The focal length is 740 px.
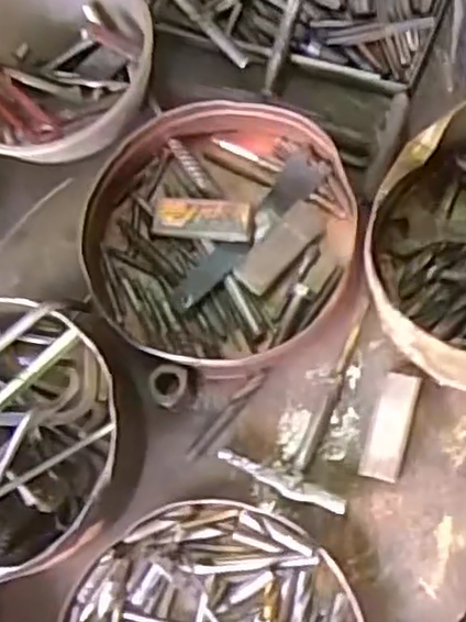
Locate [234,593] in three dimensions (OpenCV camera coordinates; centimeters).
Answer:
(0.1, 19.1, 49.0)

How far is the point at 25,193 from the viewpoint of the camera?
621 millimetres

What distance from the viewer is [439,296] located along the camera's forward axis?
510mm

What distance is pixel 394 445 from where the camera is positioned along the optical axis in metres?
0.495

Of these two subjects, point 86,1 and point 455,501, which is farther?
point 86,1

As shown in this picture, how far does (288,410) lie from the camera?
1.735 feet

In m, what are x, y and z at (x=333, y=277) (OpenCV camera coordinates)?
(0.075, -0.024, 0.546)

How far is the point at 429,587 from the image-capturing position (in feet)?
1.554

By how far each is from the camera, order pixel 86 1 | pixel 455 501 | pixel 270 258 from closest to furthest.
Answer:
1. pixel 455 501
2. pixel 270 258
3. pixel 86 1

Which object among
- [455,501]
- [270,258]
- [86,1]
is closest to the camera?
[455,501]

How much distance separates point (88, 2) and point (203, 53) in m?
0.097

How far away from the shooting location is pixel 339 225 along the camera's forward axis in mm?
559

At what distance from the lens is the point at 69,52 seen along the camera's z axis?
0.621 meters

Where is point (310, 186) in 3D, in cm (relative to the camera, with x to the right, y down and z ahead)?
(6.0, -9.5, 57.4)

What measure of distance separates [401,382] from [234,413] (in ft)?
0.394

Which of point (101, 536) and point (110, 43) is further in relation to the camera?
point (110, 43)

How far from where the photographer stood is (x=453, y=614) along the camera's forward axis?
470mm

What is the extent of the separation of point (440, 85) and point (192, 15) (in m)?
0.207

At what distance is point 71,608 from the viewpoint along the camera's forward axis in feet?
1.662

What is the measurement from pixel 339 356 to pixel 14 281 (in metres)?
0.257

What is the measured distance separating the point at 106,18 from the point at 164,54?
55 mm

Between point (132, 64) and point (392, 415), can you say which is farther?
point (132, 64)

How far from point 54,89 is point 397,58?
0.264 metres
